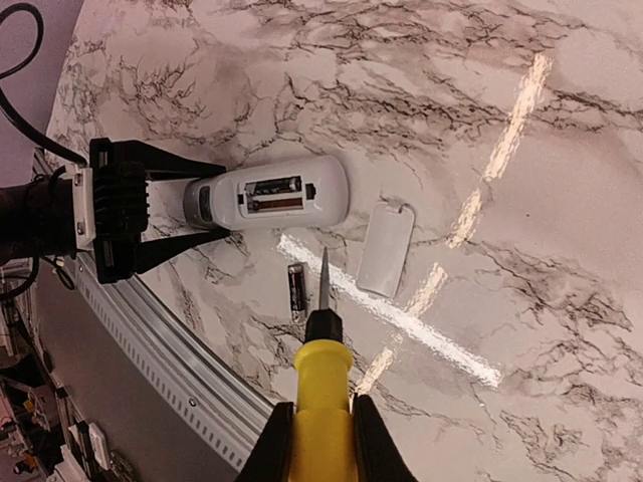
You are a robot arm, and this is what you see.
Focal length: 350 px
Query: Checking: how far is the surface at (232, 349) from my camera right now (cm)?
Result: 29.6 centimetres
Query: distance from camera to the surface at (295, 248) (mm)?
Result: 250 millimetres
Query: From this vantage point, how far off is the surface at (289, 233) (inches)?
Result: 9.9 inches
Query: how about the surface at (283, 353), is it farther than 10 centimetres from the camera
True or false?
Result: True
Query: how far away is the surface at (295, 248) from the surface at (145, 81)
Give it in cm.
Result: 26.0 centimetres
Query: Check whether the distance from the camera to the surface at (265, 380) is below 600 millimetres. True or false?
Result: True
